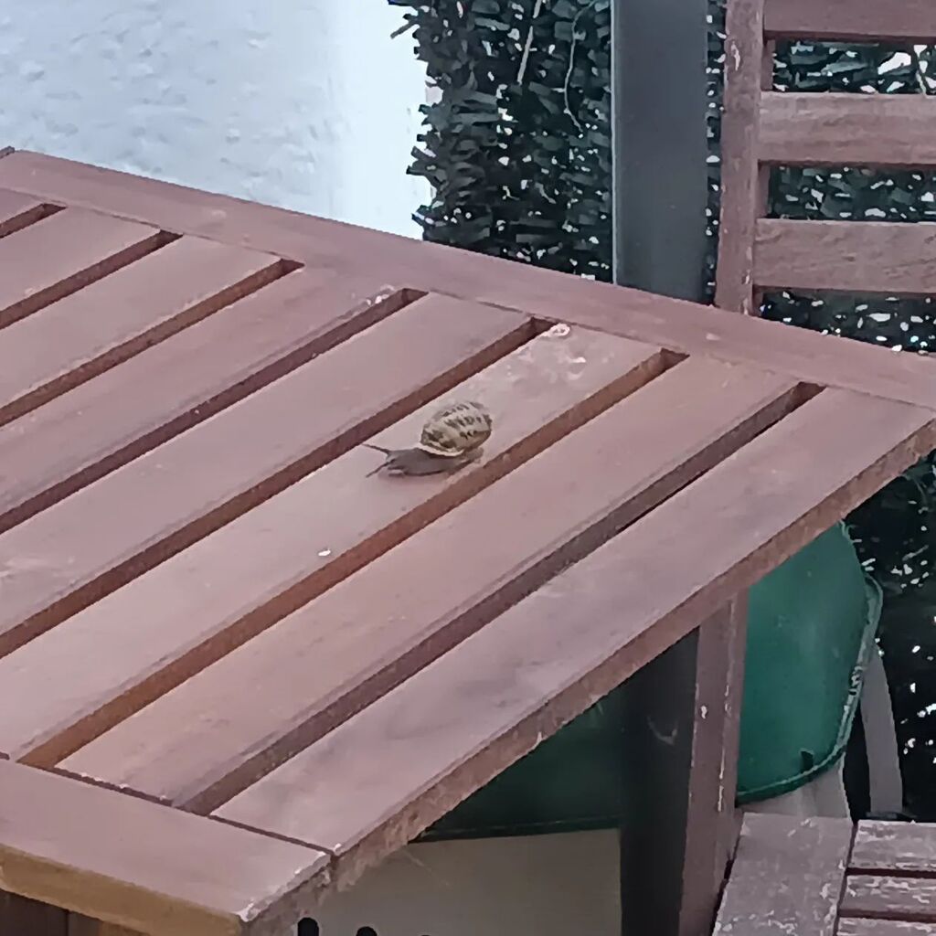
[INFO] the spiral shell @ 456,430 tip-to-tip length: 1.2 inches
